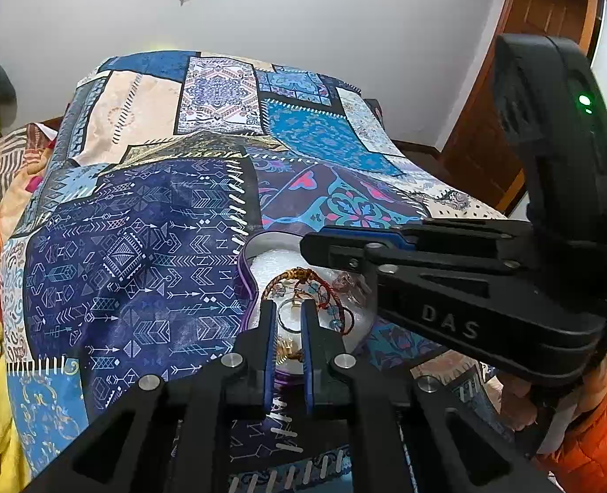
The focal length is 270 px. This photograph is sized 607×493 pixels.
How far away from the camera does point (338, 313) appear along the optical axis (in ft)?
0.562

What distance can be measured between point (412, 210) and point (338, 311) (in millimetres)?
174

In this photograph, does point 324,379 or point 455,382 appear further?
point 455,382

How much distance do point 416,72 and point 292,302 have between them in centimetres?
191.9

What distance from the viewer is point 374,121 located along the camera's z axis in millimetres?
669

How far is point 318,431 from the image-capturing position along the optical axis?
13.0 centimetres

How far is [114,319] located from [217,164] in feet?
0.535

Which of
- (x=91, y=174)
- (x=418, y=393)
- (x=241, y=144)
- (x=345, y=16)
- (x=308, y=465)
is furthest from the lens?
(x=345, y=16)

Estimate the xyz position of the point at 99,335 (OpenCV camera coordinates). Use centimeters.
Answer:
(-12.6, 5.6, 12.5)

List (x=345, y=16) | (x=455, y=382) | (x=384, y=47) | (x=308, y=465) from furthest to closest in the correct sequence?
(x=384, y=47) → (x=345, y=16) → (x=455, y=382) → (x=308, y=465)

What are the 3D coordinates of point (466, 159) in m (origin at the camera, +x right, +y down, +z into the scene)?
(1.287, -0.668, 1.760)

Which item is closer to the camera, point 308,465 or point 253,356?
point 253,356

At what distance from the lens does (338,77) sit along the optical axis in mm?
1345

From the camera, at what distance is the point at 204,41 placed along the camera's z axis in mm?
953

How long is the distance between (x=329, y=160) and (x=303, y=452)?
0.409 meters

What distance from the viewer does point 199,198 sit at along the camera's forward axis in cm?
20.8

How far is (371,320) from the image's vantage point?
6.70 inches

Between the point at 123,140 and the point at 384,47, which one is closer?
the point at 123,140

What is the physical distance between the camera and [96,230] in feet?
0.525

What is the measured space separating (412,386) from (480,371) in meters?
0.198

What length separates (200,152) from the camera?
254 millimetres

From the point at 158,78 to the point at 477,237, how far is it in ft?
2.034

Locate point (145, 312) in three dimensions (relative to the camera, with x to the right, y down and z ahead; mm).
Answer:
(-101, 43, 148)
